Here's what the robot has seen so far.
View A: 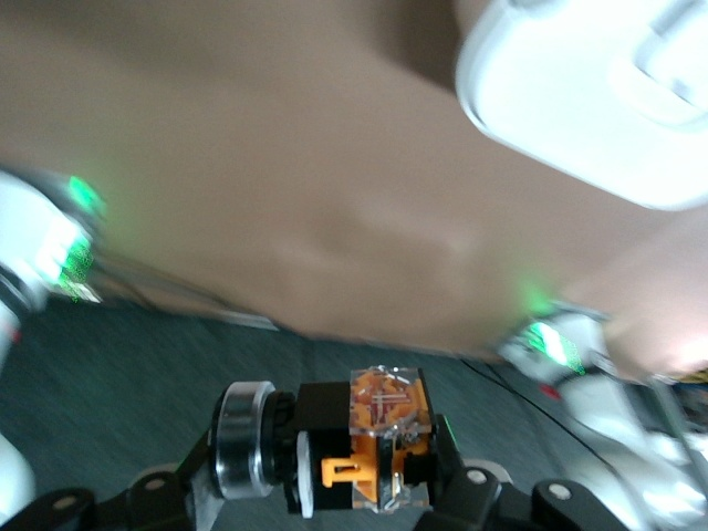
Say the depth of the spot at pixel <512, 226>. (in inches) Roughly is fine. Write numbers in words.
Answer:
Twenty-seven inches.
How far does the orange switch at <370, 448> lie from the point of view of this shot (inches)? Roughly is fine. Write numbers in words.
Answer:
Five inches.
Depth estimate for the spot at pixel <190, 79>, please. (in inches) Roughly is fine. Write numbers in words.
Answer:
Eighteen inches.
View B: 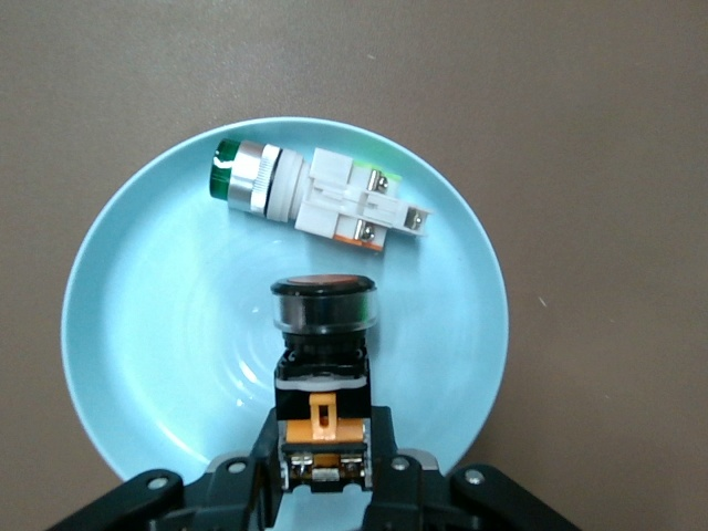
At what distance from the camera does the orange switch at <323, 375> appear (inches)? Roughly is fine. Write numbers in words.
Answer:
Five inches.
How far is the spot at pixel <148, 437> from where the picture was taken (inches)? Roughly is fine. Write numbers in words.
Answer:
Eight inches.
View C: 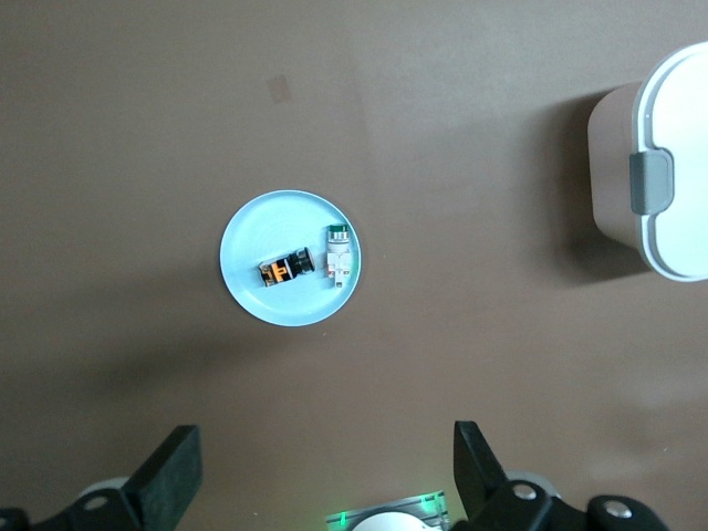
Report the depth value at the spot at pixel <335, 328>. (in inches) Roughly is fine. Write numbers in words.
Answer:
Twenty-four inches.
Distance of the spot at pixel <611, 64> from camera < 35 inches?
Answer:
Yes.
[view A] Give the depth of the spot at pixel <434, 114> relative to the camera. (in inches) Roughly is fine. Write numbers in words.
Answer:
Twenty inches.
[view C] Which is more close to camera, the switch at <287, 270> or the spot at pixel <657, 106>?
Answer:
The spot at pixel <657, 106>.
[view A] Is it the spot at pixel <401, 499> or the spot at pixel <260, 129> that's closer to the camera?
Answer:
The spot at pixel <401, 499>.
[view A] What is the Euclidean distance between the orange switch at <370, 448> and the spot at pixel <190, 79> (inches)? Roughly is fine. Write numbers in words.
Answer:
Eighteen inches.
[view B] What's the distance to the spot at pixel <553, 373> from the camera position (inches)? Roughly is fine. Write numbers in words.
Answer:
Nine inches.
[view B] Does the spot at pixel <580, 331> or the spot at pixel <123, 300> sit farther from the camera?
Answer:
The spot at pixel <580, 331>.
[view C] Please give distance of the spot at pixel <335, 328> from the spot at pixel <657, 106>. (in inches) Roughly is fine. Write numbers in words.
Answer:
Eighteen inches.
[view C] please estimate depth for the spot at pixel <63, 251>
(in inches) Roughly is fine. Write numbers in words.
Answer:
Twenty-two inches.
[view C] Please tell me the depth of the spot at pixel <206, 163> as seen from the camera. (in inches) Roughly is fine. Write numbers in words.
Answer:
Twenty-one inches.
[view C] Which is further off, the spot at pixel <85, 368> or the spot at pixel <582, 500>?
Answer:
The spot at pixel <582, 500>.
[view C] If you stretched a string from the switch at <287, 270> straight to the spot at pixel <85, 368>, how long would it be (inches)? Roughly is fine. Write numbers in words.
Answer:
Thirteen inches.
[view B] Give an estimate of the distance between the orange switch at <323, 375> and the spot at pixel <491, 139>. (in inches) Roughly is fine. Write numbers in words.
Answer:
Five inches.
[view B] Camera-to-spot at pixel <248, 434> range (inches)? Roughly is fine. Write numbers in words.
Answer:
Eight inches.
